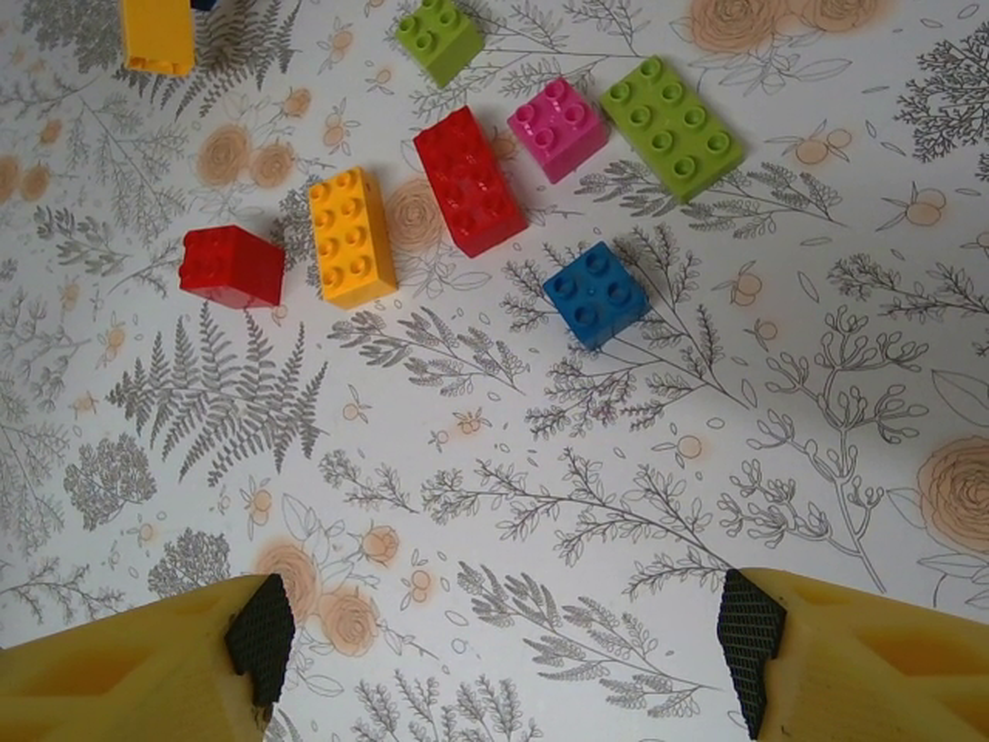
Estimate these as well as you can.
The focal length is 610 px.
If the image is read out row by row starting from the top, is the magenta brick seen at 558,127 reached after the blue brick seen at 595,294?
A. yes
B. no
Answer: B
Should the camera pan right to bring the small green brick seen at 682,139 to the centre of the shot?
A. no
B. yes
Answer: B
